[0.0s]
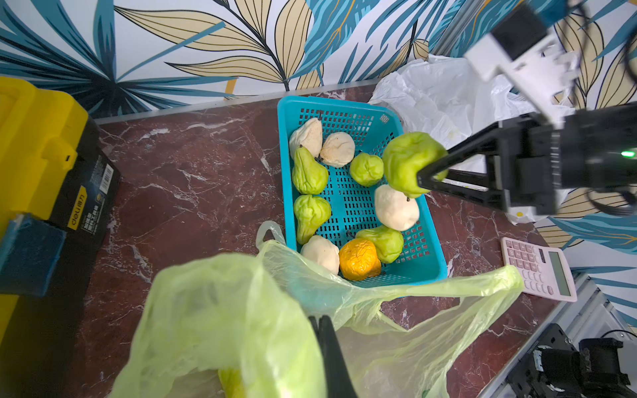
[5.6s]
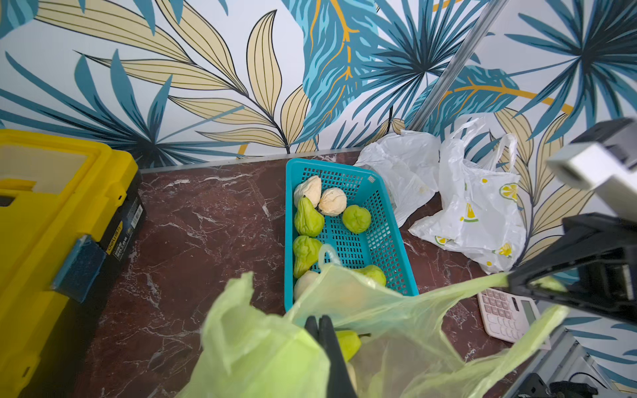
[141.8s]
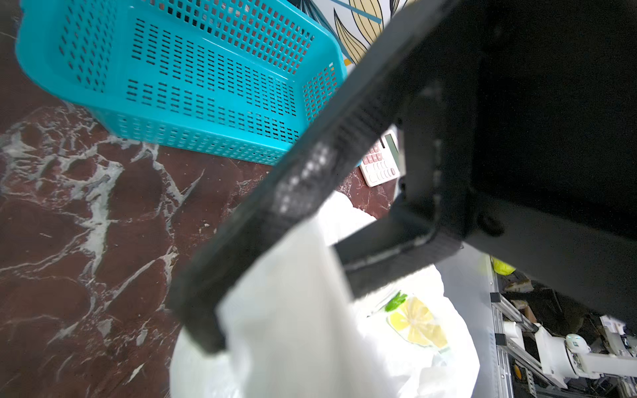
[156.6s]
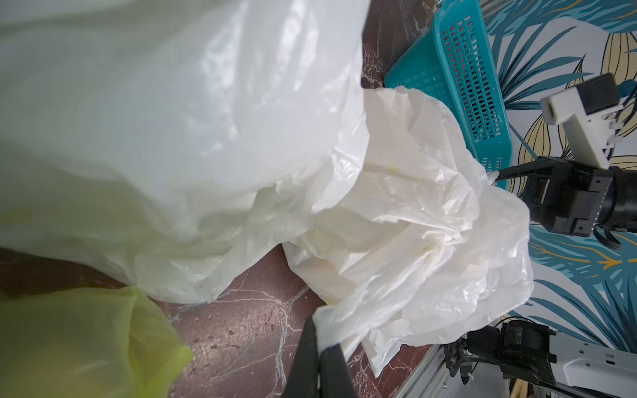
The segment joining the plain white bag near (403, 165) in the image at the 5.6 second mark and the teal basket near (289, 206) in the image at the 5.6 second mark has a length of 394 mm.
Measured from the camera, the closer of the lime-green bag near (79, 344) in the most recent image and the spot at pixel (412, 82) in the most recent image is the lime-green bag near (79, 344) in the most recent image.
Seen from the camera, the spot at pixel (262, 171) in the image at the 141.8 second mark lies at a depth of 362 mm.
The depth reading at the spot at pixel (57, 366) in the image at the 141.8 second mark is 186 mm.
